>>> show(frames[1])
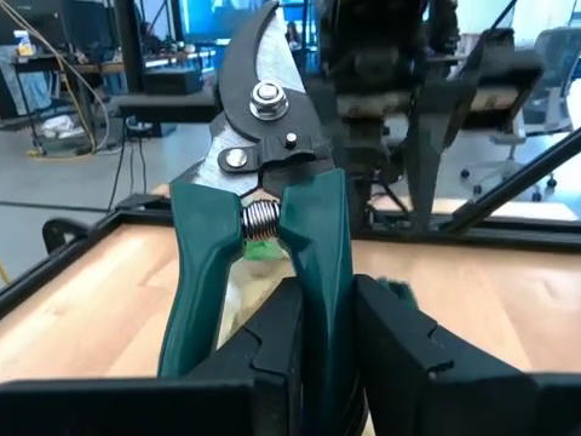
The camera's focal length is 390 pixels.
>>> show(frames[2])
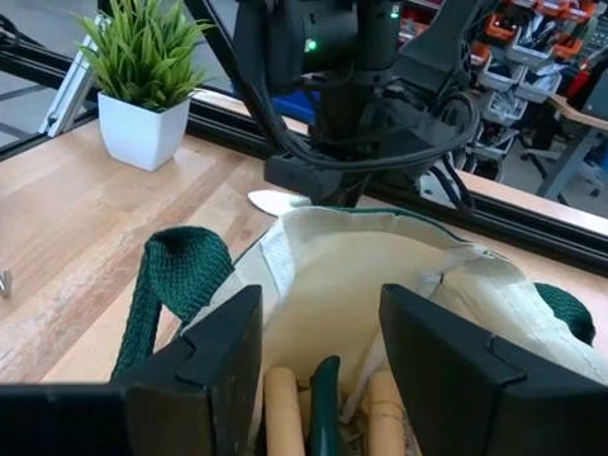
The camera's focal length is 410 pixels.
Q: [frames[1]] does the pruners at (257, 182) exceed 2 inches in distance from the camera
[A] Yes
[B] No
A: A
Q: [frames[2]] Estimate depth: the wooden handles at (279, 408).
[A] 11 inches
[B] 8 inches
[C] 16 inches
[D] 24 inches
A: B
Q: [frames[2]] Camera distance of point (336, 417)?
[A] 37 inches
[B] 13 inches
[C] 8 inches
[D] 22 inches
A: C
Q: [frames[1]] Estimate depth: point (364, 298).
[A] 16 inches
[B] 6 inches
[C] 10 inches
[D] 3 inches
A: D
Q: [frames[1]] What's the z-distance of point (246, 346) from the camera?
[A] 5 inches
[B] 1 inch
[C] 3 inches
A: C
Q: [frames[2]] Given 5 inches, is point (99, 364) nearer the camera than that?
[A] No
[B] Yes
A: A
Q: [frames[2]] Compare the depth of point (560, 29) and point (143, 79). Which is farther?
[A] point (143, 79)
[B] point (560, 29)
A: B
